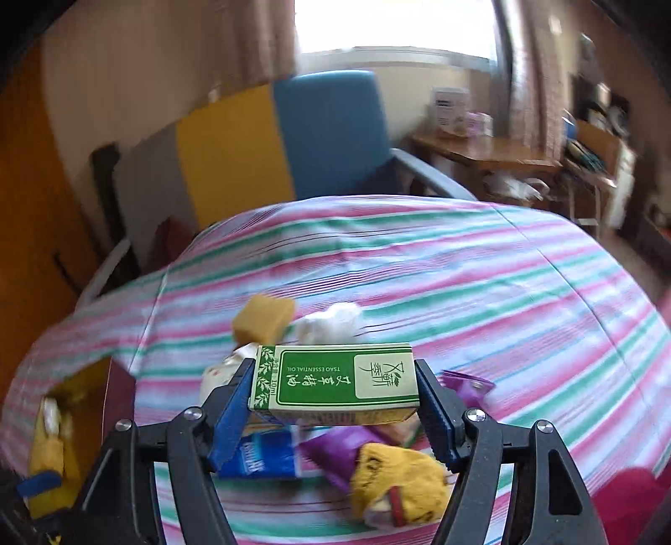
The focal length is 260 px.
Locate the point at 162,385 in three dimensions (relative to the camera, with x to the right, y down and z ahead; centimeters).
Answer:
(-22.0, 11.8, 26.3)

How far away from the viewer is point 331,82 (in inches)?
26.24

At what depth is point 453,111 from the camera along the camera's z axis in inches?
29.99

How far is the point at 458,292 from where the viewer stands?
30.5 cm

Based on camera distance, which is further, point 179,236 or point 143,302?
point 179,236

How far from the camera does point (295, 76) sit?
0.70 m

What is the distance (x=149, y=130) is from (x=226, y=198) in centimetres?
63.4

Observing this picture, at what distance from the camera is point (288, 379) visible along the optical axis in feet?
0.34

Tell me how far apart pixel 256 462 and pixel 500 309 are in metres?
0.31

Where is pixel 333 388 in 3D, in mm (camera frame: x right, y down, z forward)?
(0, 39, 100)

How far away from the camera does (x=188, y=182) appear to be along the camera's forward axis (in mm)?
769

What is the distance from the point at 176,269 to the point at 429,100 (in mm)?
1268

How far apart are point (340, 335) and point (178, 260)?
1.239 feet

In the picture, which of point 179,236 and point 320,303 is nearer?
point 320,303

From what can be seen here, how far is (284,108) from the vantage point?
0.69 metres

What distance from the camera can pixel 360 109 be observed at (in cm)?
71.6

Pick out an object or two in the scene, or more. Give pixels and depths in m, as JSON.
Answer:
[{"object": "striped bedspread", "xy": [461, 285], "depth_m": 0.312}, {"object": "yellow knitted toy", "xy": [399, 482], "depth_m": 0.132}, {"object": "purple wrapper", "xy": [336, 453], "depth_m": 0.165}, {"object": "blue packet", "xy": [262, 455], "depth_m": 0.175}, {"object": "white wad", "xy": [331, 323], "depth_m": 0.266}, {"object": "yellow sponge", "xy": [262, 321], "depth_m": 0.282}]

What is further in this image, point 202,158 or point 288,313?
point 202,158
